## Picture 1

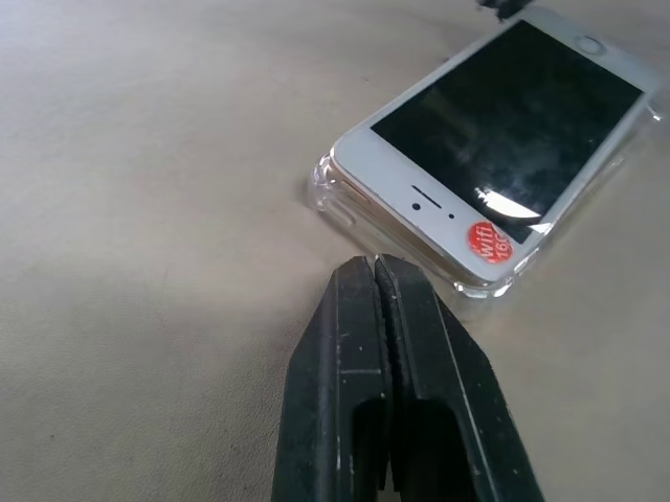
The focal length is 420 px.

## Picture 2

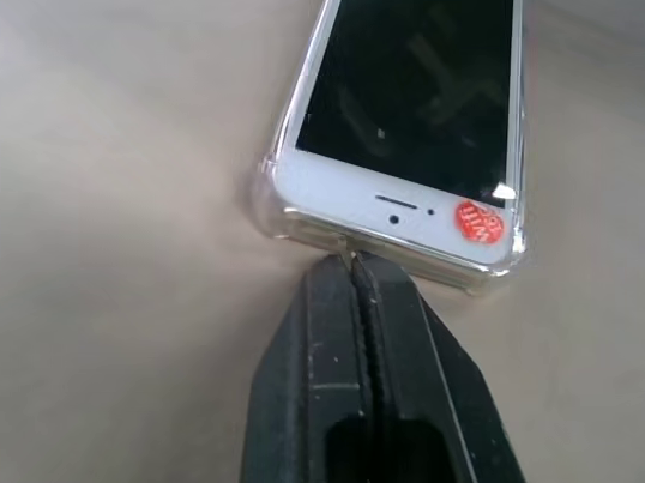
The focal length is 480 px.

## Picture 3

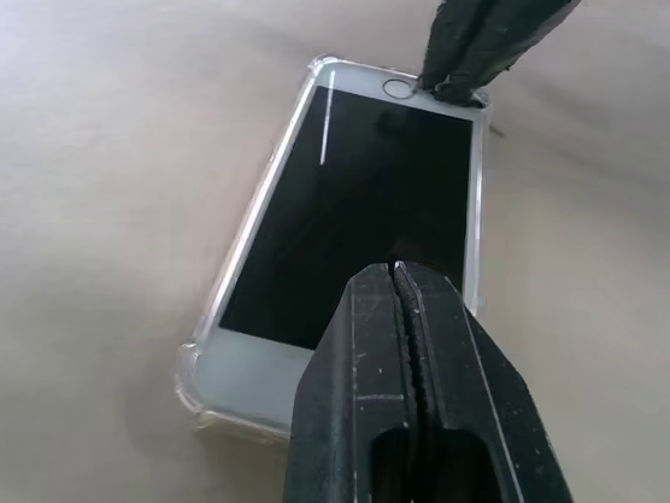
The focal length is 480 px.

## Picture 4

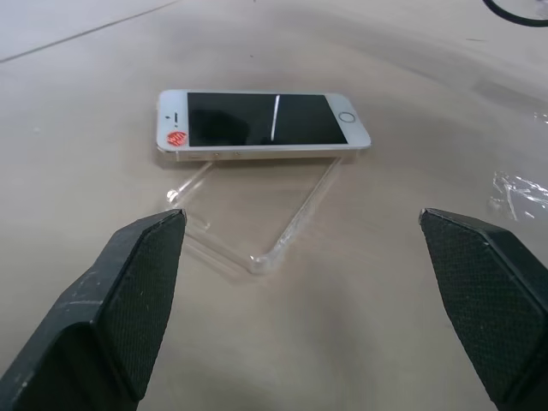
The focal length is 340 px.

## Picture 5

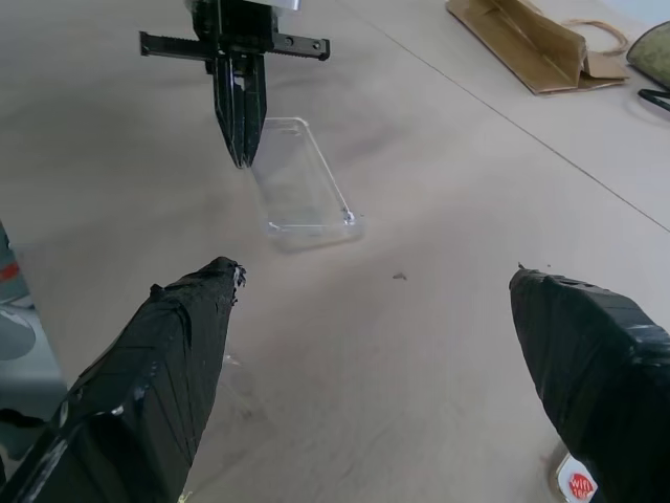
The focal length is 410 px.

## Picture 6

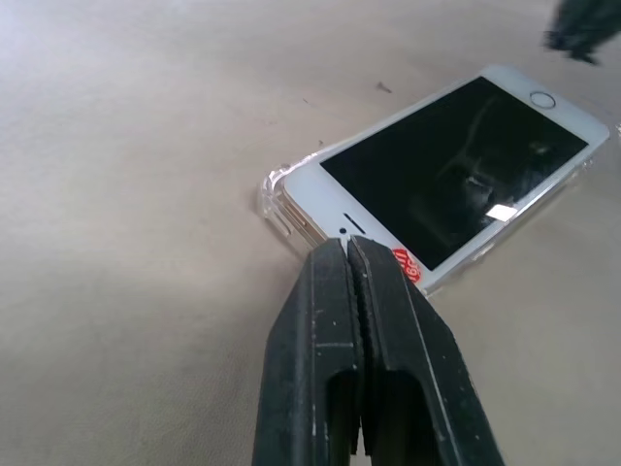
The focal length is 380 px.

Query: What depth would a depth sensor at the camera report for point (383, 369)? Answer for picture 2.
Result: 6.2 centimeters
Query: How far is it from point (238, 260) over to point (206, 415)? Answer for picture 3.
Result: 3.6 centimeters
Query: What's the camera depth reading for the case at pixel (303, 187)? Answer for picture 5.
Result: 27.4 centimeters
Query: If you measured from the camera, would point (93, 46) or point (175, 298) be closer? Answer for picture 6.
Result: Point (175, 298)
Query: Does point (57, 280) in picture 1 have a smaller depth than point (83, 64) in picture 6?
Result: Yes
